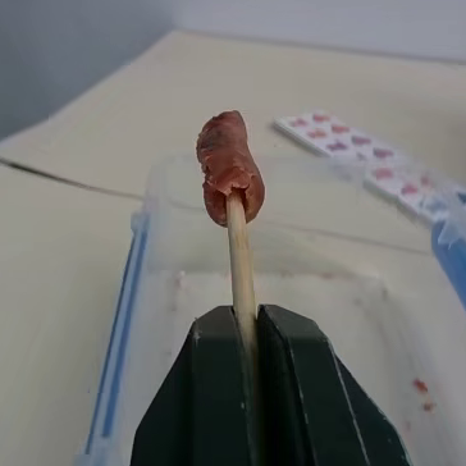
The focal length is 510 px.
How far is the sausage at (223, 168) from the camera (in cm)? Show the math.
Physical size ≈ 1.4 cm
Edges: (204, 172), (254, 163)
Size in the image = √((254 - 204)² + (172 - 163)²) = 51 px
Depth = focal length · physical size / size in the image = 510 · 1.4 / 51 = 14.0 cm
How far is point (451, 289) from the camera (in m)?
0.28
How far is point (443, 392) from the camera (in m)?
0.23
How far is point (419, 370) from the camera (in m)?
0.24
